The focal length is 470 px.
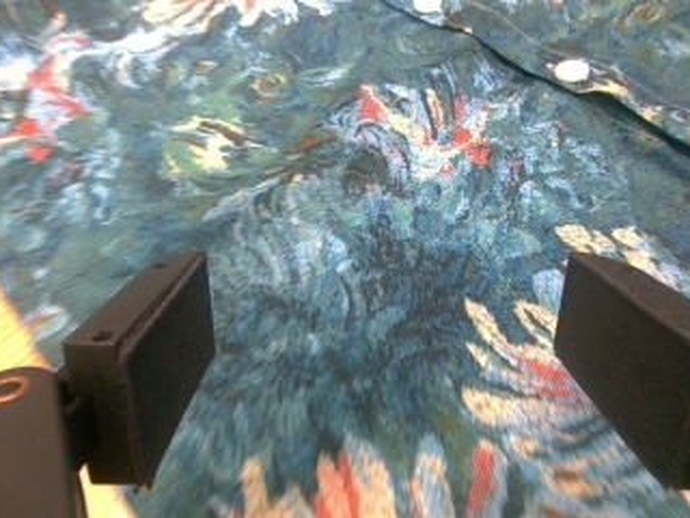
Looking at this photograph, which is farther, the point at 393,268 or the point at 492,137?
the point at 492,137

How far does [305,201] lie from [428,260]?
1.94 inches

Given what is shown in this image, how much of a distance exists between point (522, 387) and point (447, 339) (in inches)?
1.00

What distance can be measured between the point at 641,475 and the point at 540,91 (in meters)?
0.144

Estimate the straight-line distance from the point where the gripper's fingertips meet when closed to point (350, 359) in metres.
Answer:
0.038

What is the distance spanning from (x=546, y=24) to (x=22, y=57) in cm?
24.2

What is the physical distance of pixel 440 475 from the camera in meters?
0.127

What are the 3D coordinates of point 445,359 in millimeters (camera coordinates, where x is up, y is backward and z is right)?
(-31, -142, 30)

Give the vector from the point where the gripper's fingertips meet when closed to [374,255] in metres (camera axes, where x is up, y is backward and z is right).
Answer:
(0.009, -0.046, 0.001)

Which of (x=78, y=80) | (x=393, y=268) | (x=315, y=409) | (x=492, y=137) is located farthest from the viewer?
(x=78, y=80)

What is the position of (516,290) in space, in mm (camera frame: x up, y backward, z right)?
(-10, -152, 56)

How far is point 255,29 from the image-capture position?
21.9 cm

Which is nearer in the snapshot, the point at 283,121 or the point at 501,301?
the point at 501,301

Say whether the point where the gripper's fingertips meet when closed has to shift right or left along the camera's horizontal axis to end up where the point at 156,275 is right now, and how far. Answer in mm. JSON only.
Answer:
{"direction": "left", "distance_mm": 44}

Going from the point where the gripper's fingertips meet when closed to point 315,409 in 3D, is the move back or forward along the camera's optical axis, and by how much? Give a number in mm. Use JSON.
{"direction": "forward", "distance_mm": 23}

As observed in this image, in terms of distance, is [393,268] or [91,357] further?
[393,268]

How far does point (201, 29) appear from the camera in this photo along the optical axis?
0.221m

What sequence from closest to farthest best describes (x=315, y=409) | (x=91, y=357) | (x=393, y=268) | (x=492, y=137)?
(x=91, y=357), (x=315, y=409), (x=393, y=268), (x=492, y=137)

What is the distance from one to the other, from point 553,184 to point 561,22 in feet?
0.318

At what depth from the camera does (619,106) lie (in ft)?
0.612

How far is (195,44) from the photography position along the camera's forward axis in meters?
0.215

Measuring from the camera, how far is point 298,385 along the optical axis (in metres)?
0.140

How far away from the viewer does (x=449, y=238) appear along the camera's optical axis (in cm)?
16.2

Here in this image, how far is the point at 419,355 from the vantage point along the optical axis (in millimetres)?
143

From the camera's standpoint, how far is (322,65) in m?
0.205

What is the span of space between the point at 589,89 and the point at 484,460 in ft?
0.504

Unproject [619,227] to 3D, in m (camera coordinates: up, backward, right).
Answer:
(0.011, -0.160, 0.094)
